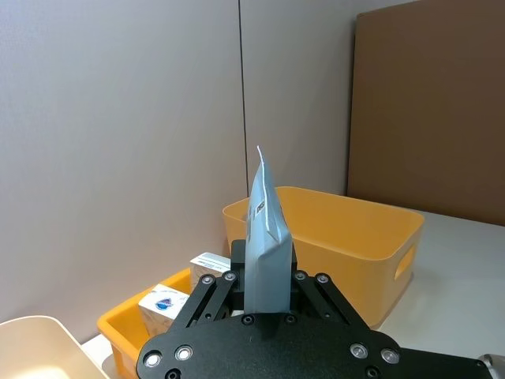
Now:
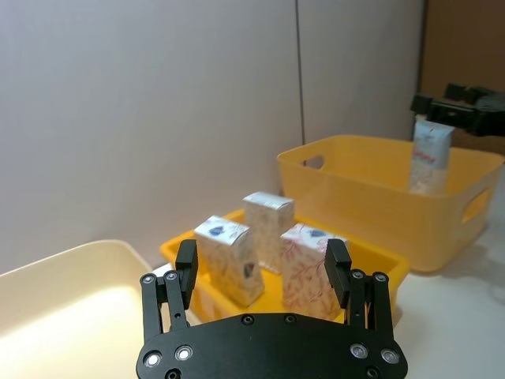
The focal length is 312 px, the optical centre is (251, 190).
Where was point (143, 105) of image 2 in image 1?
[83, 164]
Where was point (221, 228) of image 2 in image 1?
[169, 300]
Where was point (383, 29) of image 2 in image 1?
[318, 90]
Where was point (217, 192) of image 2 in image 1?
[161, 249]
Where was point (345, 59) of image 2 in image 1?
[286, 116]
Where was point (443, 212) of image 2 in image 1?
[379, 272]
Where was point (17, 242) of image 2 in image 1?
out of view
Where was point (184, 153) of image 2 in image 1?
[127, 212]
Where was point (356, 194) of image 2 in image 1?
[301, 253]
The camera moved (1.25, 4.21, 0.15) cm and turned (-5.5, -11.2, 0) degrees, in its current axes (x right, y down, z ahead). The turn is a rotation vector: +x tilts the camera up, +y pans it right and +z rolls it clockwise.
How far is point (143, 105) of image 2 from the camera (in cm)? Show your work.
Match in image 1: (83, 164)
Lens distortion: small
With the camera's turn undone = (83, 164) rotated by (5.5, 11.2, 0) degrees = (154, 137)
Disparity in y = 137 − 105 = 32 px
Pixels from centre = 137 − 190 = -53 px
Depth = (focal length × move down − pixels from centre × move ahead) / disparity = (312 × 4.21 − (-53) × 0.15) / 32 = (1313.52 − (-7.95)) / 32 = 1321.47 / 32 = 41.3 cm
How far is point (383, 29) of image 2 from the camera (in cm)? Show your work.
Match in image 1: (318, 90)
Lens distortion: small
With the camera's turn undone = (318, 90) rotated by (5.5, 11.2, 0) degrees = (390, 48)
Disparity in y = 48 − 29 = 19 px
Pixels from centre = 48 − 190 = -142 px
Depth = (focal length × move down − pixels from centre × move ahead) / disparity = (312 × 4.21 − (-142) × 0.15) / 19 = (1313.52 − (-21.3)) / 19 = 1334.82 / 19 = 70.3 cm
